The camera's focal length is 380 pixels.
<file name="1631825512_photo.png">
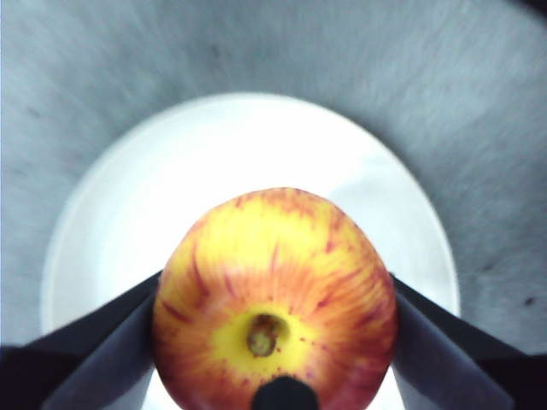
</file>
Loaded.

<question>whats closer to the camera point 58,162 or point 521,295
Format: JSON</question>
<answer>{"result": "point 521,295"}</answer>
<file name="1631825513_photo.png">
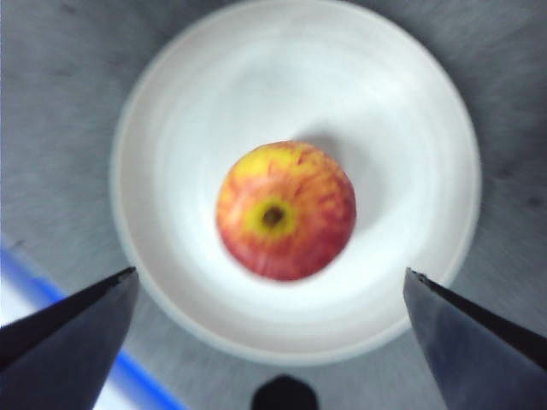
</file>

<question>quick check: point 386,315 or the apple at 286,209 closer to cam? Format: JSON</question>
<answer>{"result": "apple at 286,209"}</answer>
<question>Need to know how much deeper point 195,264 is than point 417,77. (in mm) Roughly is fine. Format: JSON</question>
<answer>{"result_mm": 39}</answer>
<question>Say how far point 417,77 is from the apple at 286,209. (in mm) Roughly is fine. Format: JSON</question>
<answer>{"result_mm": 104}</answer>
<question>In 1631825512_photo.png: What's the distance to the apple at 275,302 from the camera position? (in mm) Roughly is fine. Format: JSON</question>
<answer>{"result_mm": 88}</answer>
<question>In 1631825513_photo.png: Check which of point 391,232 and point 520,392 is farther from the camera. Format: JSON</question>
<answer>{"result": "point 391,232"}</answer>
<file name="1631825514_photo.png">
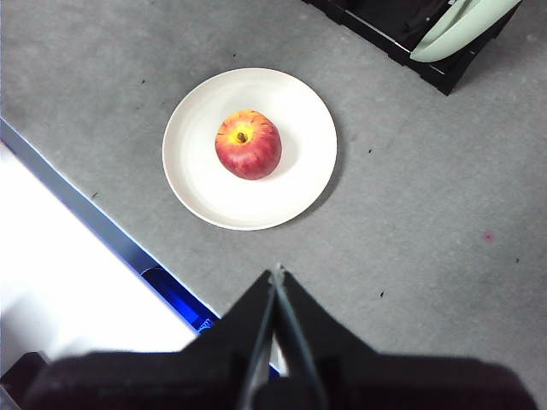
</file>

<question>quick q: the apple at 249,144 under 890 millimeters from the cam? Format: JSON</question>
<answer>{"result": true}</answer>
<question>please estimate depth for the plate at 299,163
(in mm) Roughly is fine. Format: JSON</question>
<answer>{"result_mm": 451}</answer>
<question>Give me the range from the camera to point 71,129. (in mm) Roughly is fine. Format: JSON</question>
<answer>{"result_mm": 484}</answer>
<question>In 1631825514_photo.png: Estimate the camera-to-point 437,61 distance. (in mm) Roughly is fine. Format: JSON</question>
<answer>{"result_mm": 446}</answer>
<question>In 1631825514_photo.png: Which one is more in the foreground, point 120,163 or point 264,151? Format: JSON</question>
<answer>{"result": "point 264,151"}</answer>
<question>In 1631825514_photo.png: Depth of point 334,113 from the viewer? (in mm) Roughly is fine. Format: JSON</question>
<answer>{"result_mm": 474}</answer>
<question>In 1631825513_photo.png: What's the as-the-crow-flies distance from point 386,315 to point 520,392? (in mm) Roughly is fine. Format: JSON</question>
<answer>{"result_mm": 148}</answer>
